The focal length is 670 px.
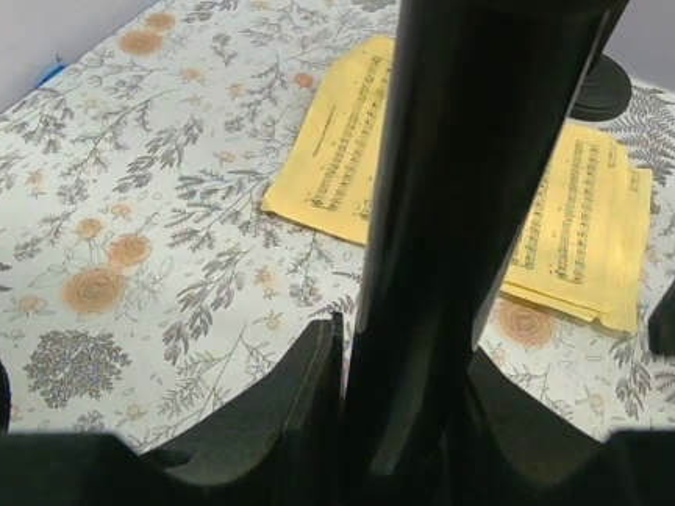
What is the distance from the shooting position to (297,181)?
0.571 m

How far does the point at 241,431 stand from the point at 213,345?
0.395 metres

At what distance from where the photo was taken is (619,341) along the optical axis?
49.7cm

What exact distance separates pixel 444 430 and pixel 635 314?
17.89 inches

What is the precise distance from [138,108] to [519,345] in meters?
0.388

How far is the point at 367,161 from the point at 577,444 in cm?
52.4

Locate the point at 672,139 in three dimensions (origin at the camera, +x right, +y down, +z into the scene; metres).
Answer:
(0.342, -0.116, 0.652)

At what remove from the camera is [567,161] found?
2.001 feet

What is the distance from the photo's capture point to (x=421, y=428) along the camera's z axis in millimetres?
106

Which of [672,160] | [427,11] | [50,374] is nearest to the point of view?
[427,11]

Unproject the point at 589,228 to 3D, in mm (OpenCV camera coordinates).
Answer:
(219, -21, 563)

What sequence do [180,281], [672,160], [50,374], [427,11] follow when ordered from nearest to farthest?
[427,11]
[50,374]
[180,281]
[672,160]

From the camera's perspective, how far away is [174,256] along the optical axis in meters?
0.515

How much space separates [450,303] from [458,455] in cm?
3.2

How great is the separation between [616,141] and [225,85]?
15.13 inches

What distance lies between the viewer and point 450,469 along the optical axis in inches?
4.64

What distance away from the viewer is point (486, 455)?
0.244 ft

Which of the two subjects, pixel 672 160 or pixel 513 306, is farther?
pixel 672 160

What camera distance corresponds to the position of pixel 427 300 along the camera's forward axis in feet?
0.285

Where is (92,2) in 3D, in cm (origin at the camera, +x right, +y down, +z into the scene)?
(-22.7, -23.5, 64.7)

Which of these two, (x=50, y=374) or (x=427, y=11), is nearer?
(x=427, y=11)

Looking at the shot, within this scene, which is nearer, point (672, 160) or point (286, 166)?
point (286, 166)

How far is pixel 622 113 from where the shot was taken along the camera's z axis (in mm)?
671
